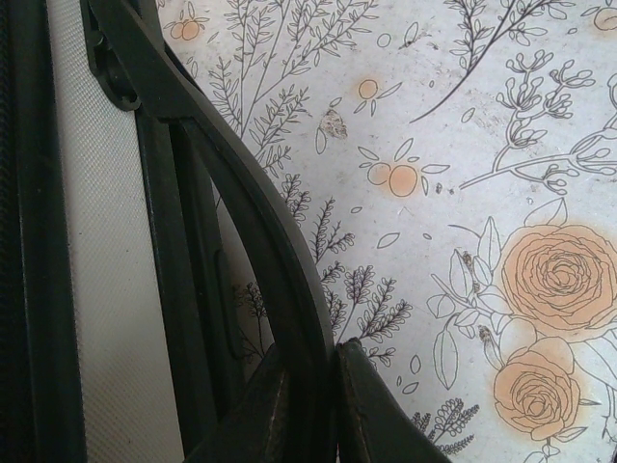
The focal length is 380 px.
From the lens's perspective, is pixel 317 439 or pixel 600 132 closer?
pixel 317 439

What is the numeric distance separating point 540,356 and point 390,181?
8.0 cm

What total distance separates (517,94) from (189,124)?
121 mm

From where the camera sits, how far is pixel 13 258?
76mm

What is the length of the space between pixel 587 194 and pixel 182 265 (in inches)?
5.40

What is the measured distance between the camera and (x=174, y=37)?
189 mm

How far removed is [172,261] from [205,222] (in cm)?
2.1

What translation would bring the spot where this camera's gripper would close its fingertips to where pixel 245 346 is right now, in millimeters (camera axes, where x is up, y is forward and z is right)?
(-16, 61, -28)

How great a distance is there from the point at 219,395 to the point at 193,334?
0.075 feet

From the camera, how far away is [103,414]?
0.084 metres

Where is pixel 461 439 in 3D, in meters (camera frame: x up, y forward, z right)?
(-0.073, 0.130, 0.053)

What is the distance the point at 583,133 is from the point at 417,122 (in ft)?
0.187

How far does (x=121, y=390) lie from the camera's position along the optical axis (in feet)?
0.293

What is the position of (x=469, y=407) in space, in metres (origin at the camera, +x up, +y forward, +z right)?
(-0.062, 0.131, 0.056)

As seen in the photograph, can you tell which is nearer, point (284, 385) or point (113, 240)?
point (284, 385)

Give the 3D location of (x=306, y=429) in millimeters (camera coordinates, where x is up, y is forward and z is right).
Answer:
(-41, 77, -1)

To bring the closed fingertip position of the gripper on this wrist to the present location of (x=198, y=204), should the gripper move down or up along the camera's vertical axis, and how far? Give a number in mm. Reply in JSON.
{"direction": "up", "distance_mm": 42}

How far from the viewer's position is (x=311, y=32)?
0.167 meters

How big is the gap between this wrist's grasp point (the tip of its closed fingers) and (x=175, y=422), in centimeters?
4.3

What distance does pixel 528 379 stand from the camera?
12.6 cm

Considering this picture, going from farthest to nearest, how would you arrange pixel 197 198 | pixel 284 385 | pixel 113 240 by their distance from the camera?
pixel 197 198, pixel 113 240, pixel 284 385

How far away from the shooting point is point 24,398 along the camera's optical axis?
74 millimetres

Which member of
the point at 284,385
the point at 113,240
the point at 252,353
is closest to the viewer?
the point at 284,385

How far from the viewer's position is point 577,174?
0.427 feet

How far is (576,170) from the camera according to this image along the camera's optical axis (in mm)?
130

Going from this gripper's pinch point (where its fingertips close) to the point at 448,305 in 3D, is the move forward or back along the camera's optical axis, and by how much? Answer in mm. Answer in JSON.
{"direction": "forward", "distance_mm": 41}

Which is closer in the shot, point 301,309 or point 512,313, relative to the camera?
point 301,309
